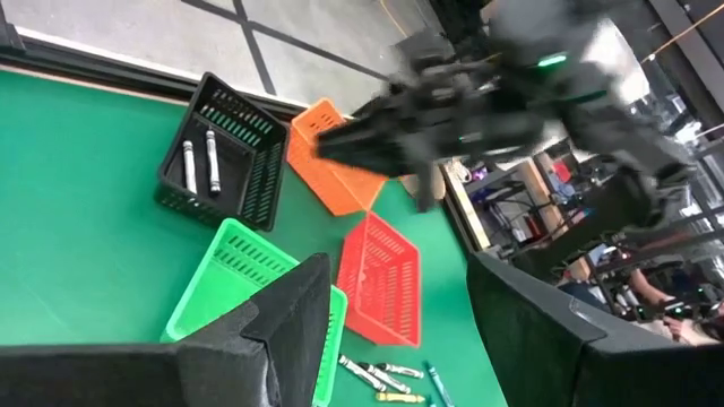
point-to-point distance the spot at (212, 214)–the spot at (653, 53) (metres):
3.68
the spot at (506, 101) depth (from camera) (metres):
0.30
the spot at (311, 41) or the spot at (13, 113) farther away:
spot at (311, 41)
